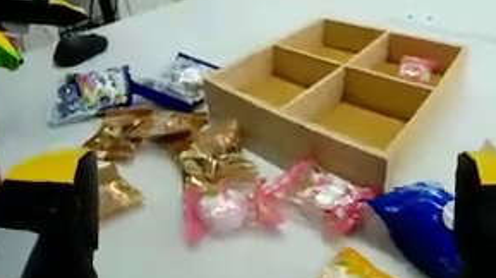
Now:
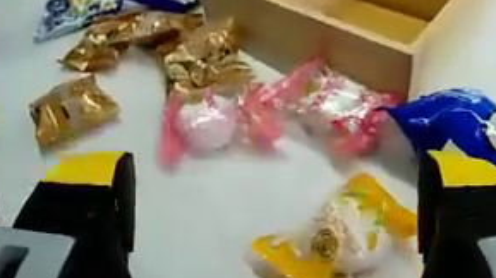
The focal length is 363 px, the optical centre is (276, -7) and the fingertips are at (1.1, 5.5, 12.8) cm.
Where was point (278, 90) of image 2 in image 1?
[280, 185]
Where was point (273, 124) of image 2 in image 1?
[277, 212]
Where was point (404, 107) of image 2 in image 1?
[380, 198]
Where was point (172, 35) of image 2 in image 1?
[184, 134]
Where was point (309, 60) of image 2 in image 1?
[304, 160]
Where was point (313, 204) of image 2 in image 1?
[311, 272]
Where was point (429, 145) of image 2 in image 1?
[398, 227]
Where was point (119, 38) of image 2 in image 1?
[135, 133]
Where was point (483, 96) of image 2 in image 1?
[440, 188]
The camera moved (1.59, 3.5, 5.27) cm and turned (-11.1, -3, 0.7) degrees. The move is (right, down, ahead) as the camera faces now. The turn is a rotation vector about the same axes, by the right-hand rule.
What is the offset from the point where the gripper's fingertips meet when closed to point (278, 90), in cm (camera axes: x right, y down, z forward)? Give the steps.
In image 1: (280, 185)
Lens distortion: significant, but it mostly cancels in the depth
With the camera's turn undone = (280, 185) rotated by (11.1, 3, -0.7) degrees = (300, 103)
Parallax in x = 300 - 278 = 22 px
Pixels from centre = 300 - 276 = 24 px
Depth = (focal length · move right - pixels from centre · move ahead) / parallax = (363 · 1.59 - 24 · 5.27) / 22 = (577.17 - 126.48) / 22 = 450.69 / 22 = 20.5 cm
Right of the camera = (x - centre x) · depth / focal length = (278 - 276) · 20.5 / 363 = 0.1 cm
Down from the camera = (y - centre y) · depth / focal length = (90 - (-7)) · 20.5 / 363 = 5.5 cm
Offset = (right, down, depth) - fingertips = (0.1, 5.5, 20.5) - (1.1, 5.5, 12.8) = (-1.0, 0.0, 7.7) cm
Between the fingers? no
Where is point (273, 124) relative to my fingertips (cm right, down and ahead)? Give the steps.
In image 1: (277, 212)
Lens distortion: significant, but it mostly cancels in the depth
With the camera's turn undone = (277, 212) rotated by (11.1, 3, -0.7) degrees = (297, 125)
Parallax in x = 297 - 273 = 24 px
Pixels from centre = 297 - 276 = 21 px
Depth = (focal length · move right - pixels from centre · move ahead) / parallax = (363 · 1.59 - 21 · 5.27) / 24 = (577.17 - 110.67) / 24 = 466.5 / 24 = 19.4 cm
Right of the camera ≈ -0.2 cm
Down from the camera ≈ 7.4 cm
Offset = (right, down, depth) - fingertips = (-0.2, 7.4, 19.4) - (1.1, 5.5, 12.8) = (-1.3, 1.9, 6.6) cm
Between the fingers? no
